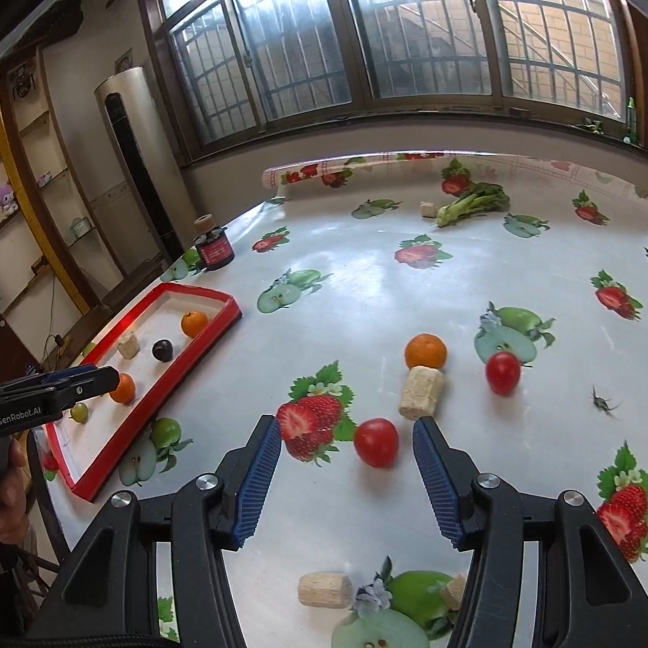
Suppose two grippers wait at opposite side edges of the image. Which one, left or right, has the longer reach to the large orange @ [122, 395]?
Right.
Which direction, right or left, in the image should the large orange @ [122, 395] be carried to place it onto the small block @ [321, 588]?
Right.
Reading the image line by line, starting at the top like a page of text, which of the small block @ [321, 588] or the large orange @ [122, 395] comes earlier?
The large orange.
